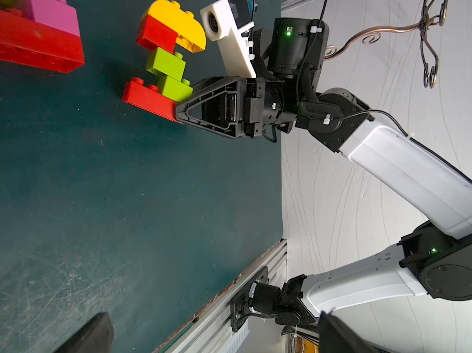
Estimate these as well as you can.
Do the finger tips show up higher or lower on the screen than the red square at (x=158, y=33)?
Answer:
lower
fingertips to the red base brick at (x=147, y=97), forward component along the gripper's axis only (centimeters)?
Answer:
18.0 cm
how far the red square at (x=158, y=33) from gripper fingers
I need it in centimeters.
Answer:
23.2 cm
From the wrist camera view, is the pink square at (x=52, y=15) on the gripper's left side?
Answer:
yes
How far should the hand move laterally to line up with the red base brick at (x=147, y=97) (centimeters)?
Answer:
left by 6.9 cm
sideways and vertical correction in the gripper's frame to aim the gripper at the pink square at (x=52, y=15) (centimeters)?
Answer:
left by 11.7 cm / up by 12.3 cm
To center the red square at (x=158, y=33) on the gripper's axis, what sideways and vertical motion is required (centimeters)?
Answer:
left by 5.5 cm / up by 11.9 cm
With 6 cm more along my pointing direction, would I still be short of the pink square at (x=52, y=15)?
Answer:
yes
